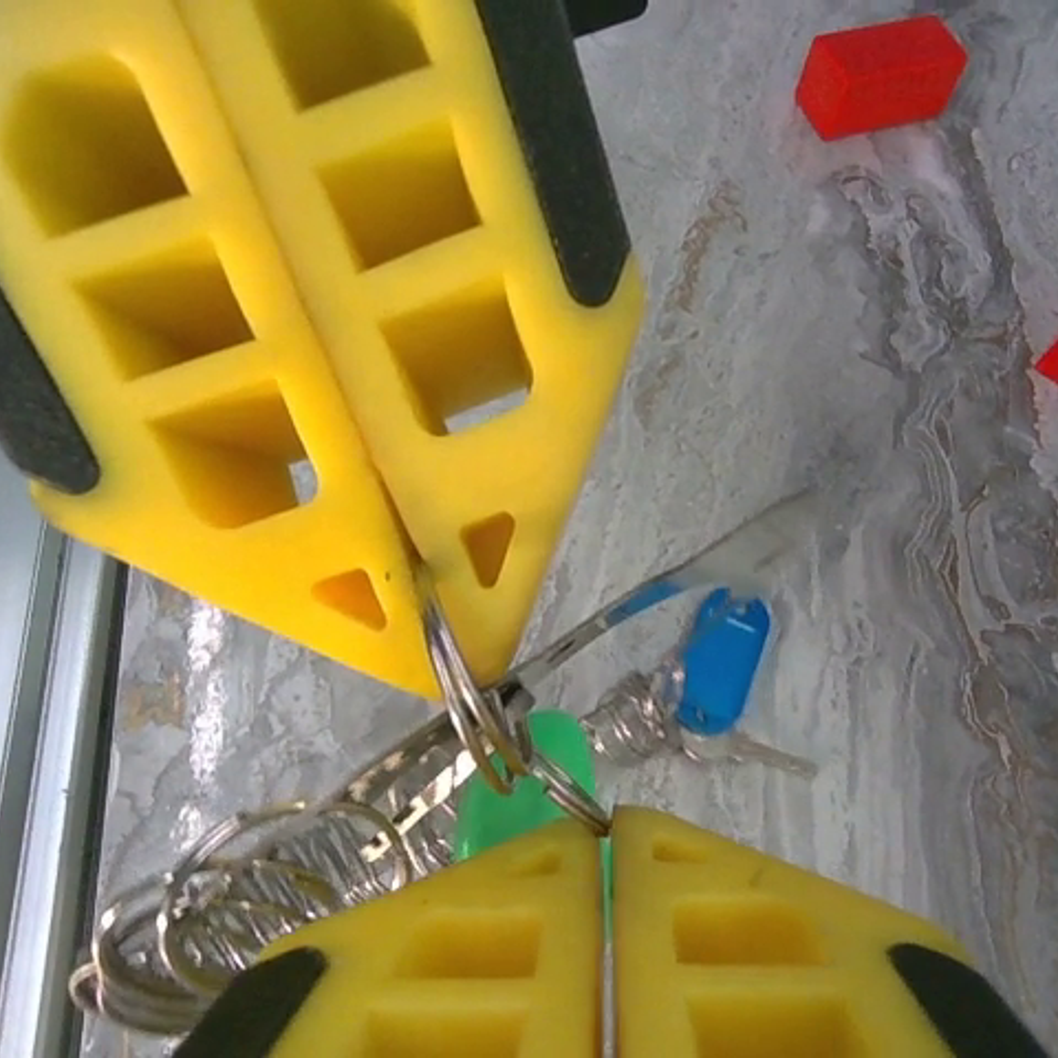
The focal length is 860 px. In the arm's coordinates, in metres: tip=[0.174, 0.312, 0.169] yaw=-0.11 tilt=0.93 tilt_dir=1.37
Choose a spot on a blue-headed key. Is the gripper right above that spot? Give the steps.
Blue-headed key: pixel (726, 657)
Where the gripper would land: (541, 928)
Gap right in the image ≈ 0.053 m
Gap up in the image ≈ 0.071 m
Image right, in the arm's axes = (cos(yaw), sin(yaw)) = (cos(-0.11), sin(-0.11)) = (0.994, -0.110)
Image up, in the arm's axes = (-sin(yaw), cos(yaw)) = (0.110, 0.994)
Move = gap right × image right + gap up × image up = 0.053 × (0.994, -0.110) + 0.071 × (0.110, 0.994) = (0.060, 0.065) m
Goal = tip + move = (0.174, 0.312) + (0.060, 0.065) = (0.234, 0.377) m
Length of the move = √(0.060² + 0.065²) = 0.088 m
Lined up (within 0.02 m)? 0.088 ≥ 0.02, so no
